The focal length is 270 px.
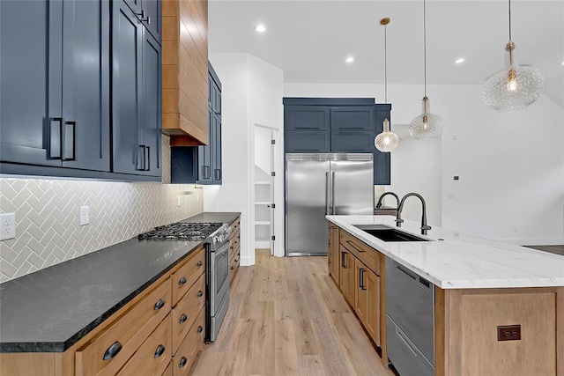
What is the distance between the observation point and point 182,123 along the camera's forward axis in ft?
6.84

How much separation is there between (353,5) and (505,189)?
5.24 m

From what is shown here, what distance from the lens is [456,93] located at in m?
5.91

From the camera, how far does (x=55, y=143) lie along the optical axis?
99 centimetres

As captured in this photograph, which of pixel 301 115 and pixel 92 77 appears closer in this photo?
pixel 92 77

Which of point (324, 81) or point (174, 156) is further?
point (324, 81)

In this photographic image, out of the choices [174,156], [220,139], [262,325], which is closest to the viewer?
[262,325]

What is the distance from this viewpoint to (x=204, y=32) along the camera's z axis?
2.71m

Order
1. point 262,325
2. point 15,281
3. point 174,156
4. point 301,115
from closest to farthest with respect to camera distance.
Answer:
point 15,281, point 262,325, point 174,156, point 301,115

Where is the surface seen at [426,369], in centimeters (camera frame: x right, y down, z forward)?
(75, 94, 142)

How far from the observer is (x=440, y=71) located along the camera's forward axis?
5219 mm

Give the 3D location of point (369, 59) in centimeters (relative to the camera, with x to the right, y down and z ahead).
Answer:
(151, -222, 470)

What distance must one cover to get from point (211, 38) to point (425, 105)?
312 cm

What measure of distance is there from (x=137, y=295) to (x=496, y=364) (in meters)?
1.64

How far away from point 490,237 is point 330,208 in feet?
12.2

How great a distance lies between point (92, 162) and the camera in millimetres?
1220

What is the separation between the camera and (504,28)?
379 cm

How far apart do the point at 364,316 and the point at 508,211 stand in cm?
555

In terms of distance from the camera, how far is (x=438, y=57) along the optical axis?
183 inches

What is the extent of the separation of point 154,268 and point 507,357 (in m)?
1.75

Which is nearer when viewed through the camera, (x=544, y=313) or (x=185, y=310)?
(x=544, y=313)

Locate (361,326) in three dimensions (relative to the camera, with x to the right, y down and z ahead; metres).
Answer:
(0.75, 1.30, 2.57)

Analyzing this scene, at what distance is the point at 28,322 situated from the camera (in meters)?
0.83
